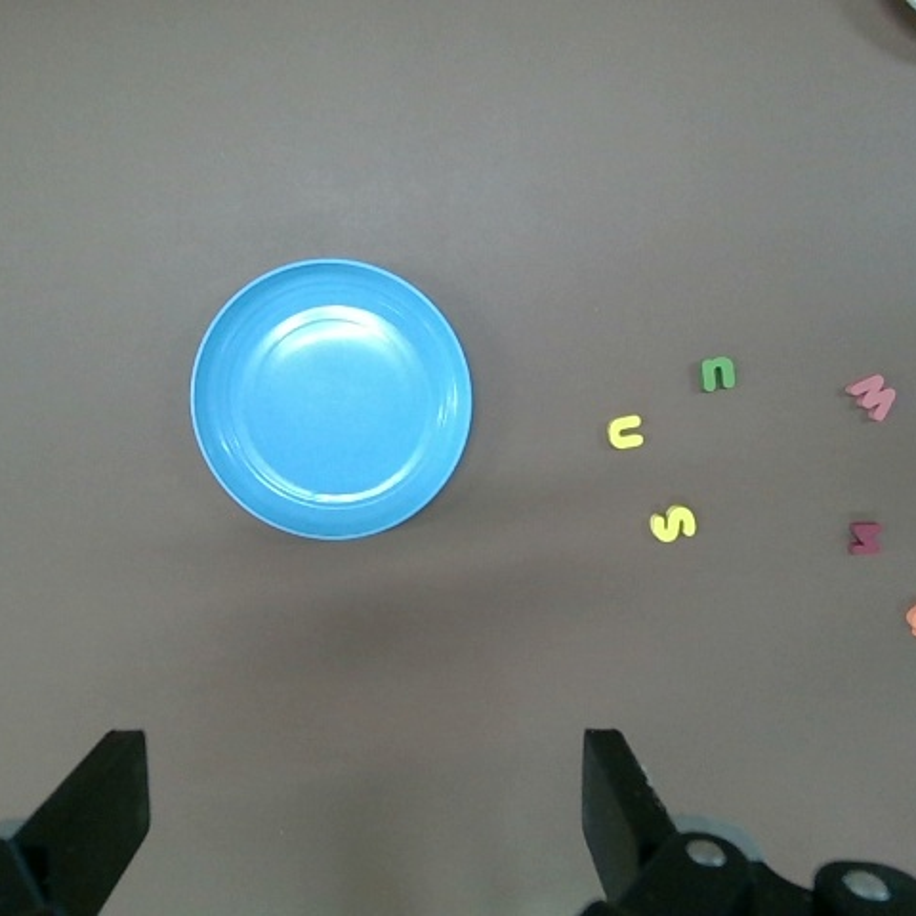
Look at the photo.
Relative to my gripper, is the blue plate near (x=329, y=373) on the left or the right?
Relative to the end effector, the blue plate near (x=329, y=373) falls on the left.
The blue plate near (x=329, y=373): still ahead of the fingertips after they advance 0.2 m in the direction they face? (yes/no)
Yes
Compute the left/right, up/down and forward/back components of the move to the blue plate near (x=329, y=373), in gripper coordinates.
The TCP reaches the blue plate near (x=329, y=373) after a tool-frame translation of 0.052 m left, 0.097 m up and 0.380 m forward.
